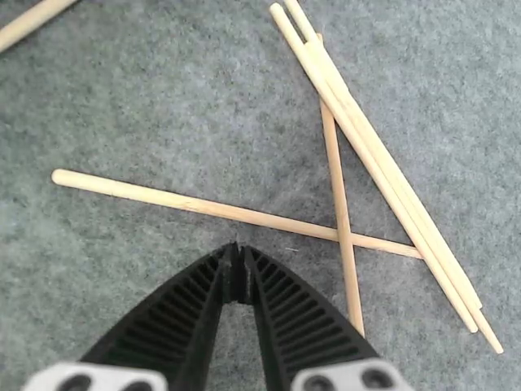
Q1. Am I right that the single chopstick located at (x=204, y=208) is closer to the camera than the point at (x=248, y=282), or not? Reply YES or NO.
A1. NO

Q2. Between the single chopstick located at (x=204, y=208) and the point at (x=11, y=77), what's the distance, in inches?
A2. Best guess: 3.3 inches.

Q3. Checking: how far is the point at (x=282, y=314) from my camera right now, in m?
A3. The point at (x=282, y=314) sits about 0.099 metres away.

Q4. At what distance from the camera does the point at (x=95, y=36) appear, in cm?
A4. Estimated at 14.7 centimetres.

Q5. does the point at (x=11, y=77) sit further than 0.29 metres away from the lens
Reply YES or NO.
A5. NO

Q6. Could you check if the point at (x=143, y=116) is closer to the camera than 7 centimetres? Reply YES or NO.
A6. NO

